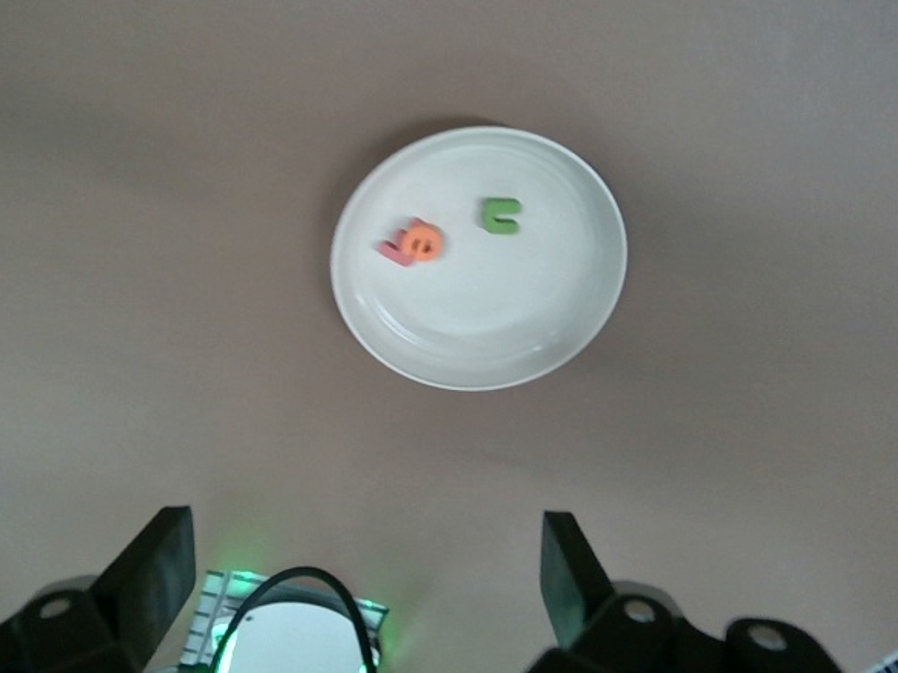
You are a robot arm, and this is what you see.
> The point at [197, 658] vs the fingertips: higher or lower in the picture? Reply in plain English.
In the picture, the point at [197, 658] appears lower than the fingertips.
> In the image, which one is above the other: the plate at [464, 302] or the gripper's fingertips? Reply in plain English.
The plate at [464, 302] appears above the gripper's fingertips in the image.
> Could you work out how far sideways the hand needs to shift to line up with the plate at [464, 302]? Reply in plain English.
Roughly 5.2 centimeters right for the plate.
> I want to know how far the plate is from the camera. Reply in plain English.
Estimated at 43.8 centimeters.
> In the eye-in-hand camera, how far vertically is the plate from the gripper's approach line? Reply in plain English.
3.2 centimeters up in the tool frame.
